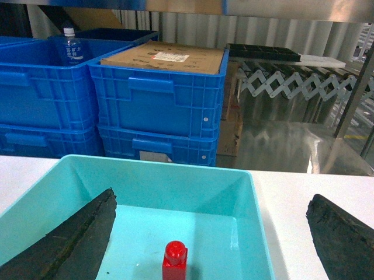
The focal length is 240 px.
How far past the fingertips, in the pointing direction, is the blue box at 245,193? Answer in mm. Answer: Roughly 212 millimetres
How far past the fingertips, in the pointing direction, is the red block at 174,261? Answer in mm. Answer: Roughly 106 millimetres
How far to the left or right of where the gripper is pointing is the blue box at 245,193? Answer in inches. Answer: Right: 3 inches
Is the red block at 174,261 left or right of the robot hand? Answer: Left
